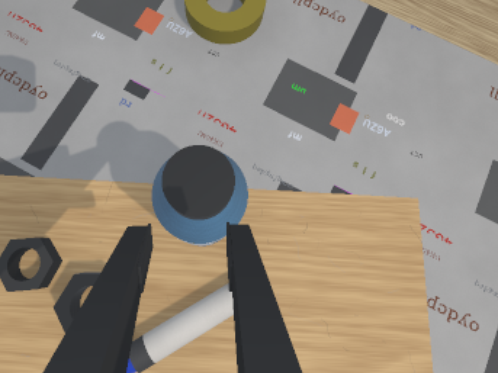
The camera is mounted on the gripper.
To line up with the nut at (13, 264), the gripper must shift left.
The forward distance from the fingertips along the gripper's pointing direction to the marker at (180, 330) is 81 mm.
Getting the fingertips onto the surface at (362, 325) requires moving 107 mm right, 144 mm down and 95 mm forward.
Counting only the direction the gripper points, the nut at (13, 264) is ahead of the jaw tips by 113 mm.
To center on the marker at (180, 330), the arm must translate left.
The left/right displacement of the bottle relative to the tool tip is 2 mm right.
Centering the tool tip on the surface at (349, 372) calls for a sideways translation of 95 mm right.
